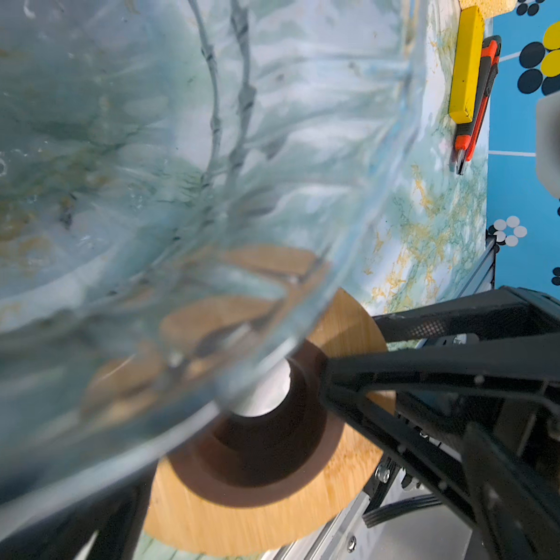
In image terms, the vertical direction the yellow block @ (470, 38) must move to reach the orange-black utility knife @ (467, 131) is down.
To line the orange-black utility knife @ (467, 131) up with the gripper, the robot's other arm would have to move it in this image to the left.
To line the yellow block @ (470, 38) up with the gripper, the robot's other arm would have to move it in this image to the left.
